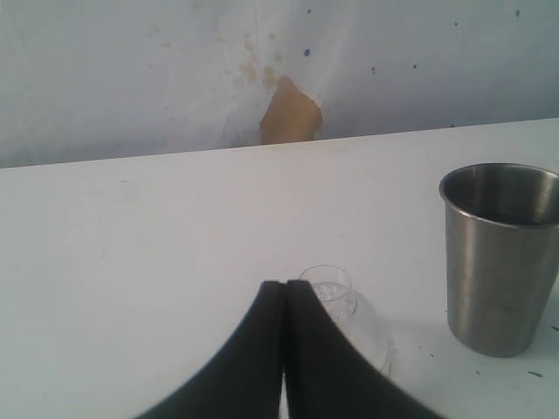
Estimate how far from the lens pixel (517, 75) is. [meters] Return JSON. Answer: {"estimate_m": 0.709}
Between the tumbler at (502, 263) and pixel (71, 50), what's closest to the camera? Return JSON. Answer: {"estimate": "tumbler at (502, 263)"}
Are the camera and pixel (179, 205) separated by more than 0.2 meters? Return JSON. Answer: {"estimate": true}
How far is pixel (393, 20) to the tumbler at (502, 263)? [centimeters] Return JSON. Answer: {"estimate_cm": 49.1}
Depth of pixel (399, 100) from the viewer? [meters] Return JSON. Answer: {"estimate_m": 0.728}
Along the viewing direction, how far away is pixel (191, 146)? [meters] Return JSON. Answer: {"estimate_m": 0.764}
